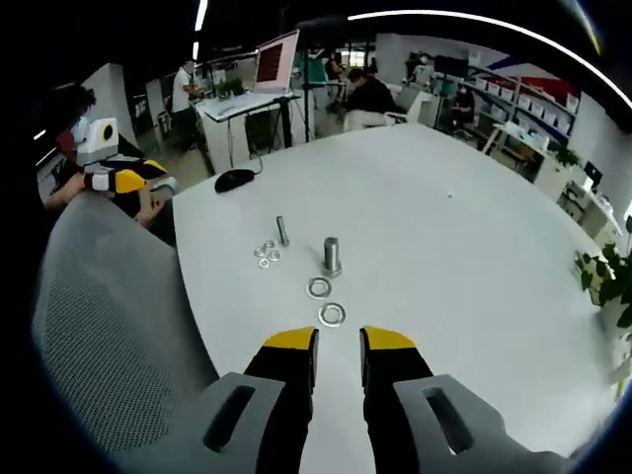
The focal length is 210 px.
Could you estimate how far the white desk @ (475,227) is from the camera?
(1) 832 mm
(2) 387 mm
2
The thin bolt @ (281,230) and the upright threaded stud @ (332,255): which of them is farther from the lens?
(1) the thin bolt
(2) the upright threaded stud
1
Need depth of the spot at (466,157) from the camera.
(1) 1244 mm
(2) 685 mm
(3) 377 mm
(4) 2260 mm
2
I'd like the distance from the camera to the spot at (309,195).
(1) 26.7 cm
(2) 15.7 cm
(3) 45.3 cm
3
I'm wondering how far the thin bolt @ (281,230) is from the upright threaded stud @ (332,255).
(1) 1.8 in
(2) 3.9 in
2
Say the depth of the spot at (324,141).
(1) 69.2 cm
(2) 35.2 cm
1
